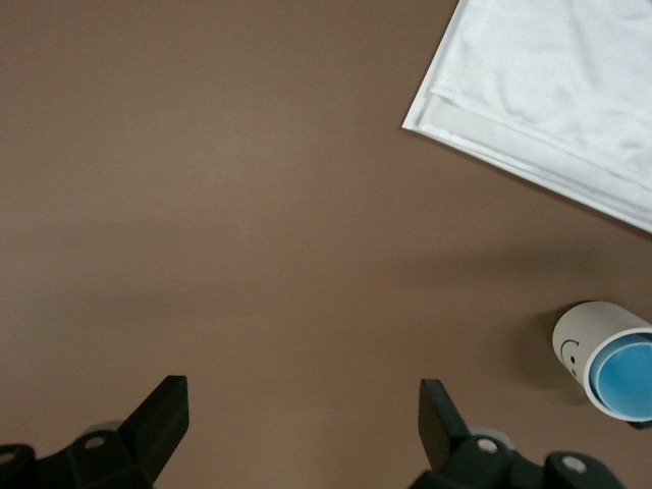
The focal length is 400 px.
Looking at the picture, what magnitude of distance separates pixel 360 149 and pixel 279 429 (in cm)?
37.5

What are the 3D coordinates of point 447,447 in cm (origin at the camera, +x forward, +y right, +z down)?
(11.4, 3.5, 5.8)

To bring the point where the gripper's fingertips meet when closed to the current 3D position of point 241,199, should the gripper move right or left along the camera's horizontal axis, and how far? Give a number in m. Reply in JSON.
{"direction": "left", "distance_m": 0.092}

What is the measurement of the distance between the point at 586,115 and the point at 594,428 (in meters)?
0.361

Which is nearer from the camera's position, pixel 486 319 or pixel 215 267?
pixel 486 319

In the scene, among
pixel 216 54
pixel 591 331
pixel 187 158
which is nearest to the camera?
pixel 591 331

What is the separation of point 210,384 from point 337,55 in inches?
17.07

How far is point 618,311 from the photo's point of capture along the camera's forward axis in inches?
15.91

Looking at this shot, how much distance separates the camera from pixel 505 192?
0.423 meters

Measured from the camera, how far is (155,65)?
0.443m

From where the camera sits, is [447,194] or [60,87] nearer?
[447,194]

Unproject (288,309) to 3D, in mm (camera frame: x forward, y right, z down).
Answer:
(485, -50, 74)

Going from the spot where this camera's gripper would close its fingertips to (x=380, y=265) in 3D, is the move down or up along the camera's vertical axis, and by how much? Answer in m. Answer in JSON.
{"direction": "up", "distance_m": 0.043}

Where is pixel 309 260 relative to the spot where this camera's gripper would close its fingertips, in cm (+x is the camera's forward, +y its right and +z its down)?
(30.4, -1.3, -4.9)

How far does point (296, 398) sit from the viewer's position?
0.511 m

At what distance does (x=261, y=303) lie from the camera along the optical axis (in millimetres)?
488

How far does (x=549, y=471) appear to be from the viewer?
98 mm

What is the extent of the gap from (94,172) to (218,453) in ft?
1.337

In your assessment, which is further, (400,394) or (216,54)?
(400,394)

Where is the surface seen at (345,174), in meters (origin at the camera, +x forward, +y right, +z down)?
(0.442, 0.019, -0.083)

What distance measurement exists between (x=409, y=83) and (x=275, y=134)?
0.506ft

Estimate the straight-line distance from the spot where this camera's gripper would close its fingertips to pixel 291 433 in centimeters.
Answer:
40.5

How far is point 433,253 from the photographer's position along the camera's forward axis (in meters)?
0.448

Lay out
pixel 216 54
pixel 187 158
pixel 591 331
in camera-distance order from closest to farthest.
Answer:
1. pixel 591 331
2. pixel 216 54
3. pixel 187 158

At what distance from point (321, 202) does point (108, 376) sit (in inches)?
15.19

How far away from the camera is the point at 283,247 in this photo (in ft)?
1.540

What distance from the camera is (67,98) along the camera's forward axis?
0.464 meters
